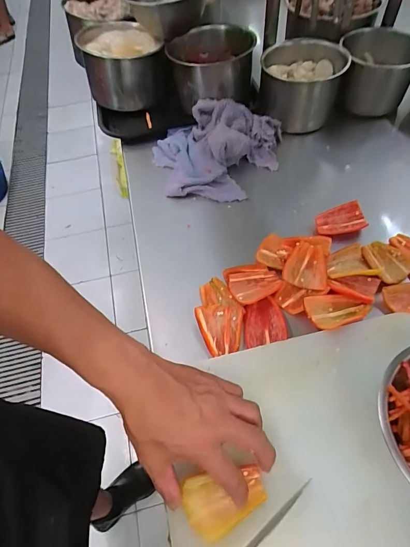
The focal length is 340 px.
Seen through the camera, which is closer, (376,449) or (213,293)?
(376,449)

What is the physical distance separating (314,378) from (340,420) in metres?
0.049

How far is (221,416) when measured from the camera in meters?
0.311

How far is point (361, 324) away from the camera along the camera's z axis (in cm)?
41.9

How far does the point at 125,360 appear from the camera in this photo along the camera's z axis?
1.010 feet

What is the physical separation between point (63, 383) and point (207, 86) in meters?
1.107

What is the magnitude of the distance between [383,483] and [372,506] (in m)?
0.024

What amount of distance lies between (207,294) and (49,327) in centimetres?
23.5

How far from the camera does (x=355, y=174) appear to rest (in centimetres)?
63.0

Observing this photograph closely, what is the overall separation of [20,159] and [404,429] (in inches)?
99.26

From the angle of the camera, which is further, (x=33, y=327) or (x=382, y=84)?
(x=382, y=84)

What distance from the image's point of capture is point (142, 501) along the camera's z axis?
1084mm

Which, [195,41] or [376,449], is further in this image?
[195,41]

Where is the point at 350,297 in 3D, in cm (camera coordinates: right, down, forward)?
(18.9, 3.1, 44.5)

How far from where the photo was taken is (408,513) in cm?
31.0

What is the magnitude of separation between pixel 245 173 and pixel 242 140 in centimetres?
5.8

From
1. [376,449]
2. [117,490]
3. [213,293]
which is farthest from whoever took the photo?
[117,490]

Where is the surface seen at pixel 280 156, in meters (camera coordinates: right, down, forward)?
(0.140, -0.218, 0.637)

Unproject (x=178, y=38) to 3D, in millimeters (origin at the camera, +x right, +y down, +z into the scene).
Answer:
(-51, -460, 670)

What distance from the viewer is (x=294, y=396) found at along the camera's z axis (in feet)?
1.261

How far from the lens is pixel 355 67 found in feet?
2.005

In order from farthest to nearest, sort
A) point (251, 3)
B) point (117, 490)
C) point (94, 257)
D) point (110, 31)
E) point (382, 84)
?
1. point (94, 257)
2. point (251, 3)
3. point (117, 490)
4. point (110, 31)
5. point (382, 84)

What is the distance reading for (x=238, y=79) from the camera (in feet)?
2.221
